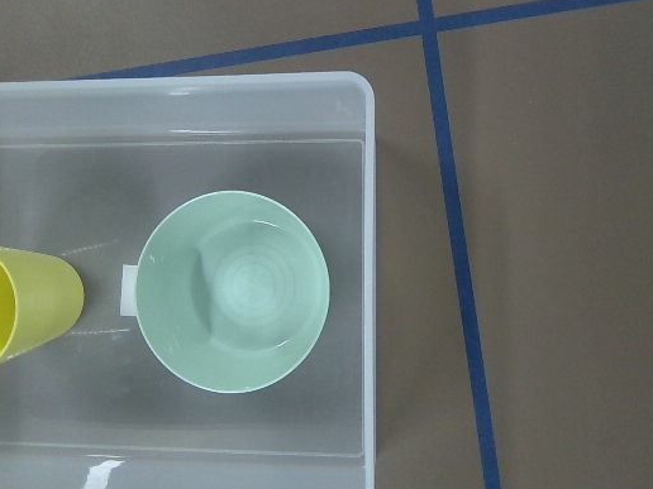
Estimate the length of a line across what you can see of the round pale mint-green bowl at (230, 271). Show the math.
Actual size ≈ 12.1 cm
Edges: (232, 191), (232, 392)
Size in pixels = 392 - 191 = 201 px
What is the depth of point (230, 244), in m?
0.397
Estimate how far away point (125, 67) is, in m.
0.415
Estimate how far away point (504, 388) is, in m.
0.376
